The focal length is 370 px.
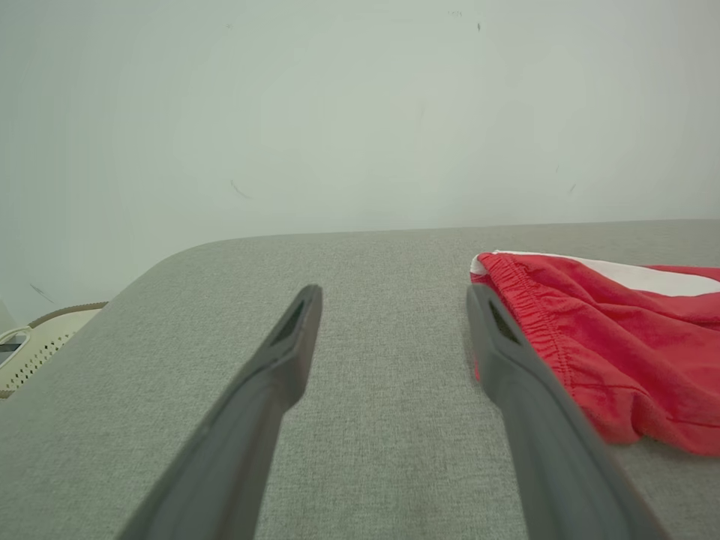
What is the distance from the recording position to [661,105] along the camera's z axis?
0.49 metres

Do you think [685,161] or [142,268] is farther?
[142,268]

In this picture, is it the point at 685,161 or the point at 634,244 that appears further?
the point at 685,161

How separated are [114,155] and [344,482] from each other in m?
0.62

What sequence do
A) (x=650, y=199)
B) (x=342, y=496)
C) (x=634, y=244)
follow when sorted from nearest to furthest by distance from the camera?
(x=342, y=496), (x=634, y=244), (x=650, y=199)

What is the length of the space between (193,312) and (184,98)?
1.219ft

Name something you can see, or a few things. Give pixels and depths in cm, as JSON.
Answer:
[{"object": "pale basket", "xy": [30, 349], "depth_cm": 68.5}]

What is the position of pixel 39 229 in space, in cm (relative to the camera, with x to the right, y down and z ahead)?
(-55.1, -6.9, 64.5)

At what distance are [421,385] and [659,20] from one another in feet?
1.96

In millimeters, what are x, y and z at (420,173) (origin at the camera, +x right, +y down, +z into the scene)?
(93, -150, 558)

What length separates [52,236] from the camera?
2.131 feet

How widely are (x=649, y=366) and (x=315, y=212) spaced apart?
50.1 centimetres

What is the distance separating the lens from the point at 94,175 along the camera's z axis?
0.60 m

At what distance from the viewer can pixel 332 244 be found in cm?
40.9

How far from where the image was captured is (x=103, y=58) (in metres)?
0.52

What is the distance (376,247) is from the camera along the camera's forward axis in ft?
1.29

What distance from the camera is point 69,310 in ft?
2.30

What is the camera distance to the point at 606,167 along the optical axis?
1.762 feet
